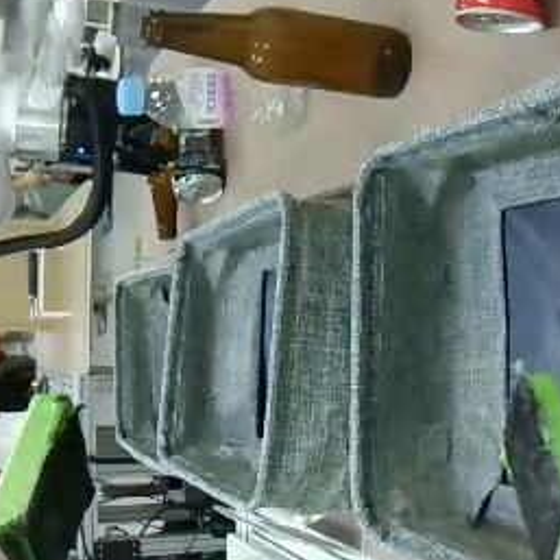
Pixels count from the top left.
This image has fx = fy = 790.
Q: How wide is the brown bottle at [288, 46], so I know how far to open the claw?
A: 5.1cm.
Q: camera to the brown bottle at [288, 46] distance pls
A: 51.9cm.
